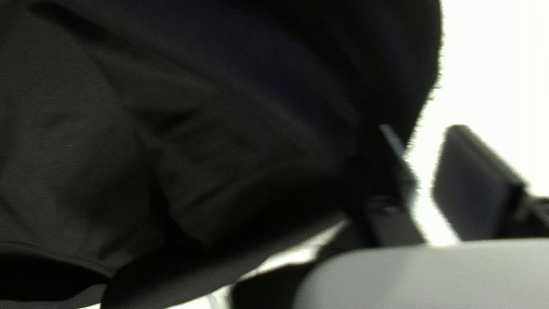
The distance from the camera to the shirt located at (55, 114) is 19.6 cm.
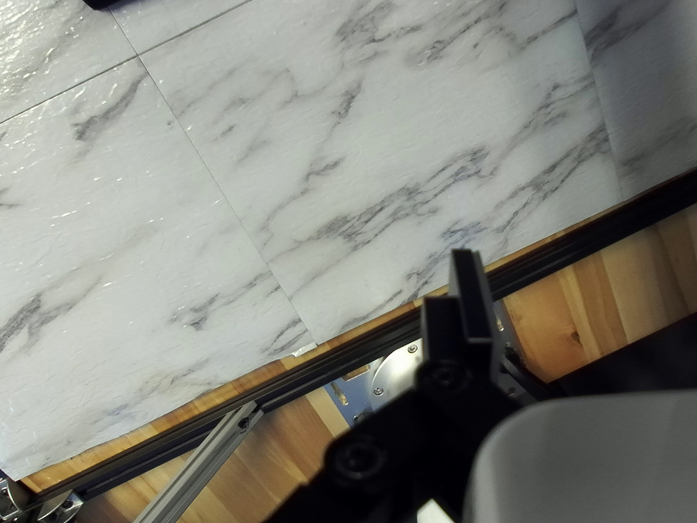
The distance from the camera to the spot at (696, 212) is 52.9 cm.
